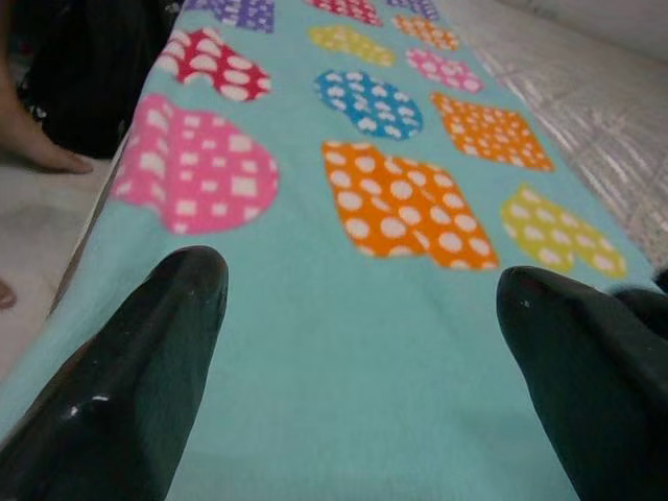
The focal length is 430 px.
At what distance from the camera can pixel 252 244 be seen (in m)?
0.263

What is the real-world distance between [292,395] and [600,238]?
1.165 ft

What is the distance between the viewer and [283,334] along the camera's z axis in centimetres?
22.4

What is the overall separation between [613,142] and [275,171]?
1.948 ft

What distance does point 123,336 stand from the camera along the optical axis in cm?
6.3

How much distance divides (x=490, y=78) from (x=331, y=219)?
0.495 metres

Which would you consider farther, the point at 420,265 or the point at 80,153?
the point at 80,153

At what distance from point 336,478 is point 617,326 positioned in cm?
15.1

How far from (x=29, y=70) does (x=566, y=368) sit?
1081 mm

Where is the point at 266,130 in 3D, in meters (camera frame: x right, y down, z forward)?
(-0.062, -0.100, 0.356)

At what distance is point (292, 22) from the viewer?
0.560m

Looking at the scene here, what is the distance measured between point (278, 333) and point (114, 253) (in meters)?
0.095

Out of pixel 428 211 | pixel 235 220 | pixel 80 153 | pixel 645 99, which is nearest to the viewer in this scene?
pixel 235 220

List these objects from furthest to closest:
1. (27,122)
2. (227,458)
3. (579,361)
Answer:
(27,122) > (227,458) > (579,361)

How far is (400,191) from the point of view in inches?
14.03

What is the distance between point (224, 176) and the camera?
0.299m

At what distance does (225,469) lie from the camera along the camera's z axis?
6.73 inches

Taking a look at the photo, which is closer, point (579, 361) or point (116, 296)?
point (579, 361)

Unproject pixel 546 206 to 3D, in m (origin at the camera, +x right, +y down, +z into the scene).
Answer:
(0.205, -0.044, 0.423)

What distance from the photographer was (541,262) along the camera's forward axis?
13.76 inches

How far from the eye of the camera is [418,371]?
23.5 centimetres

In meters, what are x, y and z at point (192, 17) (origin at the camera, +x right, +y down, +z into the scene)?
(-0.160, -0.251, 0.456)

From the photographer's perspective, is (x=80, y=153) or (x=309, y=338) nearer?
(x=309, y=338)
